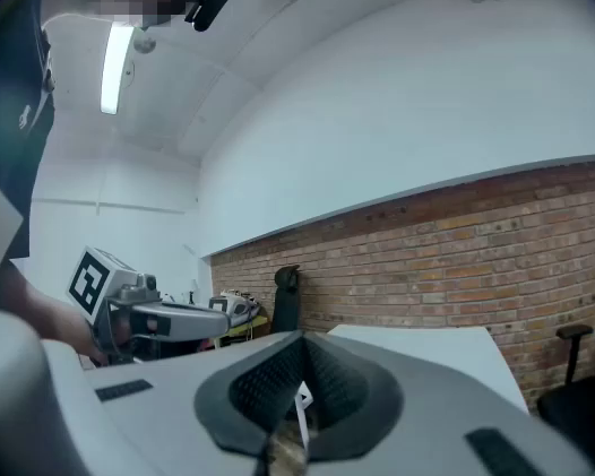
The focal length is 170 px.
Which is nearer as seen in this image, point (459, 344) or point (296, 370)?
point (296, 370)

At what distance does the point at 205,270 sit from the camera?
7.528 ft

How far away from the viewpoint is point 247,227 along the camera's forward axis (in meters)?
1.472

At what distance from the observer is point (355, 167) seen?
0.844 m

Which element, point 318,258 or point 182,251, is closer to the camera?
point 318,258

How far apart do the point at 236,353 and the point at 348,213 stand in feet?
3.309

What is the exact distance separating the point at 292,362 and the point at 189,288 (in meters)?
2.576

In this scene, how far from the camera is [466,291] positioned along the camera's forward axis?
1.798 ft

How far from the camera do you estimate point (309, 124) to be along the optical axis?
1086 millimetres

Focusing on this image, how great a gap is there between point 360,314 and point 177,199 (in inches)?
108.45

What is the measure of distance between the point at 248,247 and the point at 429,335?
159.9 centimetres

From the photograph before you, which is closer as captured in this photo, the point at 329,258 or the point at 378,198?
the point at 378,198

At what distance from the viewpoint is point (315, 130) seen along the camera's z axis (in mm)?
1048

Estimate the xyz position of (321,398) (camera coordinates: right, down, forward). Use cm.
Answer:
(1.2, 9.2, 7.4)

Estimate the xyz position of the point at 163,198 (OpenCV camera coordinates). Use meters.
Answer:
(-1.918, -0.588, 2.130)

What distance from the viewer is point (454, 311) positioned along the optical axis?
0.571 m

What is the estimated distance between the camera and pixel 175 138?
6.855ft

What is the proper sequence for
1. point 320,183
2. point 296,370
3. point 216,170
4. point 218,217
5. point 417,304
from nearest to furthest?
point 296,370 < point 417,304 < point 320,183 < point 218,217 < point 216,170

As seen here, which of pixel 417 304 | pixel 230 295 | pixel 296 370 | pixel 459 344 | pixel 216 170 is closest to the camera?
pixel 296 370

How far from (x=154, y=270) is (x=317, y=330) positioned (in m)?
2.140

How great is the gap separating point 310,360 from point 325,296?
103.5 centimetres

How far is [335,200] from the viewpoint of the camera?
0.913 m

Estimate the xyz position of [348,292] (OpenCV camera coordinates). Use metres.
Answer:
(0.305, 0.323, 0.956)
